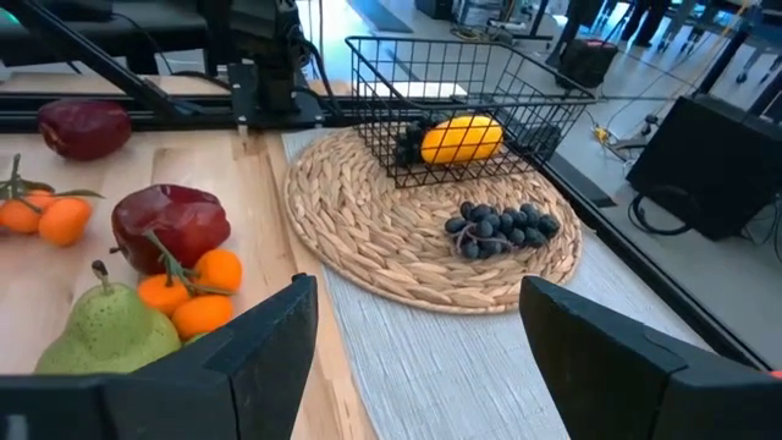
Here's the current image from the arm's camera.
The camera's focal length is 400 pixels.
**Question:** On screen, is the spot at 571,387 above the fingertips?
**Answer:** No.

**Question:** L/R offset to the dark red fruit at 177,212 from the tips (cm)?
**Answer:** 18.6 cm to the left.

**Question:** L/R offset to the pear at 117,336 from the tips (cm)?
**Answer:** 16.8 cm to the left.

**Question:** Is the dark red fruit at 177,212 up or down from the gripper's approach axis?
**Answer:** Move the gripper down.

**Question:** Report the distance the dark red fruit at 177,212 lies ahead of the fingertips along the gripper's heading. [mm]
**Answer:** 214 mm in the pointing direction.

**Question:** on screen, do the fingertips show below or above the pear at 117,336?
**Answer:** The fingertips appear above the pear at 117,336 in the photo.

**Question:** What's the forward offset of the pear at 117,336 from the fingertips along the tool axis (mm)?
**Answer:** The pear at 117,336 is 95 mm ahead.

